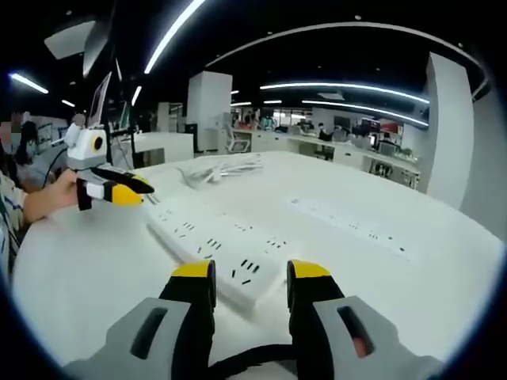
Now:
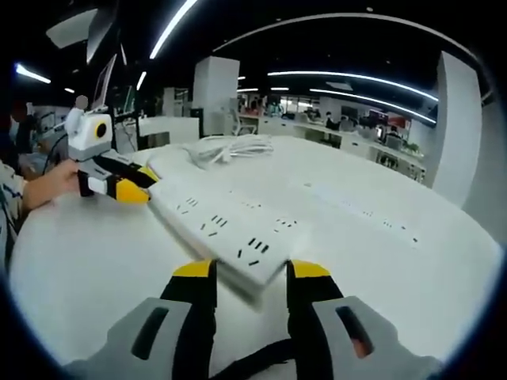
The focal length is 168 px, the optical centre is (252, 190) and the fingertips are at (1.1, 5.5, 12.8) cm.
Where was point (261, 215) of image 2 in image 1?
[253, 237]
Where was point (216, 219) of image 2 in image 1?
[211, 243]
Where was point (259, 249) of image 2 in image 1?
[251, 269]
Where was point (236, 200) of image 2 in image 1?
[229, 222]
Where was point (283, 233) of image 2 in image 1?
[272, 254]
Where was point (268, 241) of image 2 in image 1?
[258, 262]
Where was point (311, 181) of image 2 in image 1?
[300, 197]
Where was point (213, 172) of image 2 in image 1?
[205, 193]
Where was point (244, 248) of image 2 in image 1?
[237, 268]
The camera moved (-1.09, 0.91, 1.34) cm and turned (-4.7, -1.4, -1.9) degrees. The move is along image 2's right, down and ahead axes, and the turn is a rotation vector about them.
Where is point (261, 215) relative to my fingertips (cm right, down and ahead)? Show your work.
Same point in image 1: (253, 237)
Lens distortion: small
Corrected for the turn = (253, 237) rotated by (4.7, 1.4, 1.9) degrees = (256, 223)
Disparity in y = 223 − 215 = 8 px, too small to triangulate
Depth ≈ 17.2 cm
Right of the camera = (x − centre x) × depth ÷ focal length = (261 − 252) × 17.2 ÷ 168 = 0.9 cm
Down from the camera = (y − centre y) × depth ÷ focal length = (215 − 190) × 17.2 ÷ 168 = 2.6 cm
Offset = (right, down, depth) − fingertips = (0.9, 2.6, 17.2) − (1.1, 5.5, 12.8) = (-0.2, -2.9, 4.4) cm
Between the fingers? no
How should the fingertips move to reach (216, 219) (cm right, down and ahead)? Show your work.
Same point in image 1: (211, 243)
Lens distortion: small
Corrected for the turn = (211, 243) rotated by (4.7, 1.4, 1.9) degrees = (215, 227)
Disparity in y = 227 − 219 = 8 px, too small to triangulate
Depth ≈ 16.3 cm
Right of the camera = (x − centre x) × depth ÷ focal length = (216 − 252) × 16.3 ÷ 168 = -3.5 cm
Down from the camera = (y − centre y) × depth ÷ focal length = (219 − 190) × 16.3 ÷ 168 = 2.8 cm
Offset = (right, down, depth) − fingertips = (-3.5, 2.8, 16.3) − (1.1, 5.5, 12.8) = (-4.6, -2.7, 3.5) cm
Between the fingers? no
